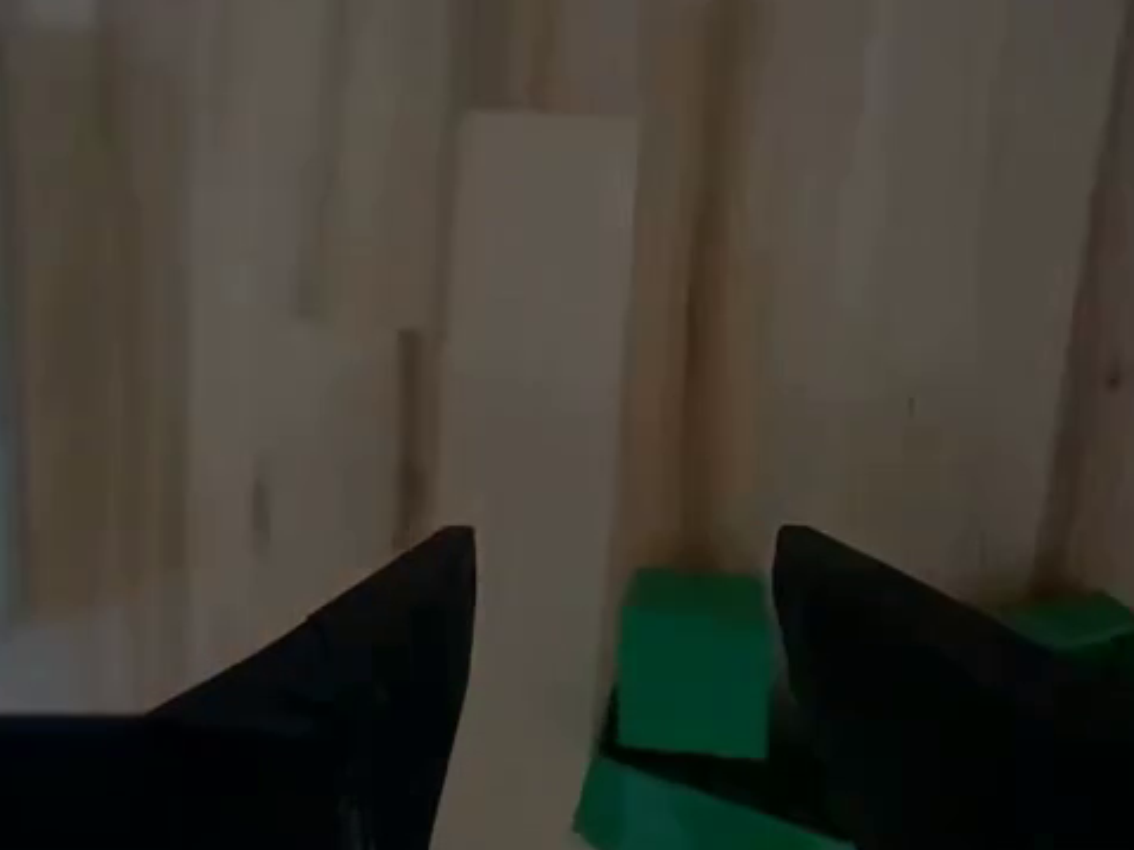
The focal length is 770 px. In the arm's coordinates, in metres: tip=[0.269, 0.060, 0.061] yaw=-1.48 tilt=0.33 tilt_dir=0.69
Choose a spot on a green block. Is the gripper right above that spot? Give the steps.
Green block: pixel (694, 630)
Spot straight below the gripper: (668, 495)
Offset right in the image: about 0.007 m
Offset up in the image: about -0.023 m
Image right, in the arm's axes = (cos(yaw), sin(yaw)) = (cos(-1.48), sin(-1.48)) = (0.091, -0.996)
Image up, in the arm's axes = (-sin(yaw), cos(yaw)) = (0.996, 0.091)
Move = offset right * image right + offset up * image up = 0.007 * (0.091, -0.996) + (-0.023) * (0.996, 0.091) = (-0.022, -0.009) m
Goal = tip + move = (0.269, 0.060) + (-0.022, -0.009) = (0.247, 0.051) m
Distance to move = sqrt((-0.022)^2 + (-0.009)^2) = 0.024 m
Lined up (within 0.02 m)? 0.024 >= 0.02, so no
